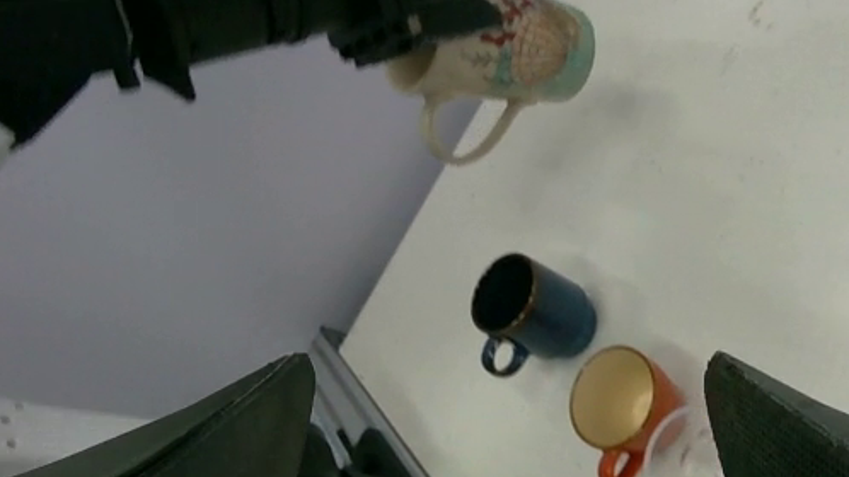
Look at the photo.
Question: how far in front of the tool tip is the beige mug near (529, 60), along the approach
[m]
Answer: around 0.322m

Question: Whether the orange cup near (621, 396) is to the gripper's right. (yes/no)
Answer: yes

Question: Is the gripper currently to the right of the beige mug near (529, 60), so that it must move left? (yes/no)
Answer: no

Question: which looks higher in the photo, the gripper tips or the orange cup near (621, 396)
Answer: the gripper tips

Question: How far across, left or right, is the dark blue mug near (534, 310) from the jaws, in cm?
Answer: right by 1.7cm

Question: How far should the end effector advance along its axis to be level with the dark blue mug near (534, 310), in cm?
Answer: around 18.8cm

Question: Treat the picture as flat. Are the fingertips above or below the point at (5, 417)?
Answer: above

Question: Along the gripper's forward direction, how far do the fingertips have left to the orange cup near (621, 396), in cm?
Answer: around 11.7cm

